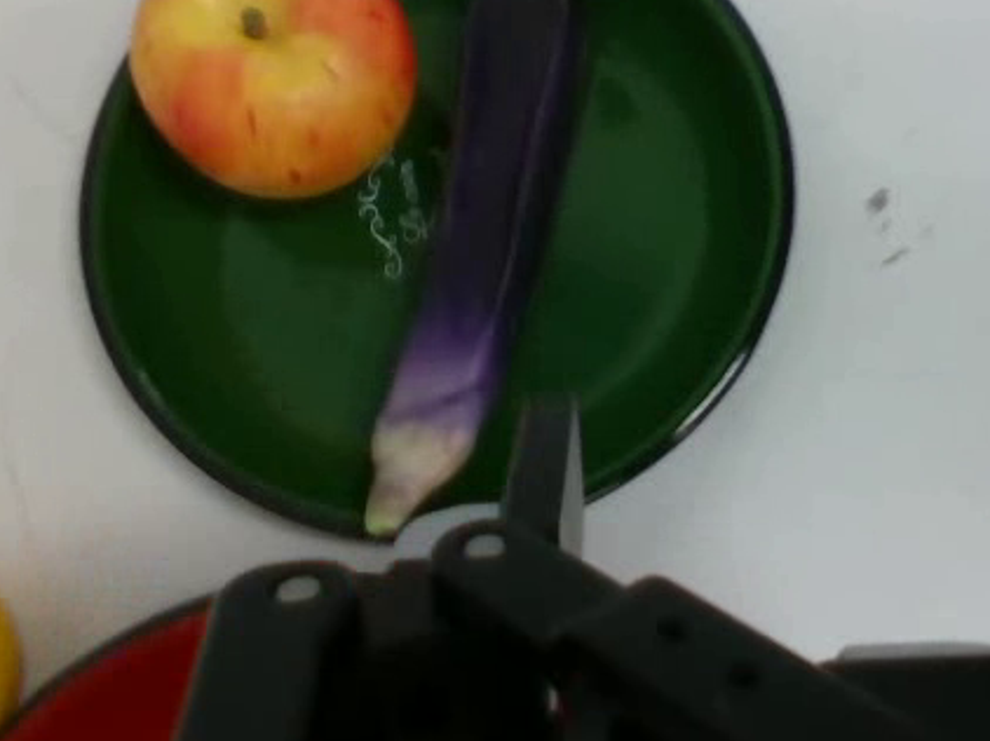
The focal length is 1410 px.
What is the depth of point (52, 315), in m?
0.465
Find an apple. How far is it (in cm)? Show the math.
Position in the image: (270, 55)
Edges: (130, 60), (414, 60)
Size in the image = 414 - 130 = 284 px
Actual size ~ 8.1 cm
Depth = focal length * actual size / size in the image = 1410 * 8.1 / 284 = 40.2 cm
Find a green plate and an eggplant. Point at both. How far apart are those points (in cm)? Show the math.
Green plate: pixel (669, 200), depth ~ 46.0 cm
Eggplant: pixel (482, 263), depth ~ 42.5 cm
Difference across the image ~ 6.0 cm
Depth difference = 46.0 - 42.5 = 3.5 cm
Distance = sqrt(difference across the image**2 + depth difference**2) = sqrt(6.0**2 + 3.5**2) = 6.9 cm
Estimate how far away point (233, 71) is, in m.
0.410
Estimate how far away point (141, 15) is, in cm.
41.8
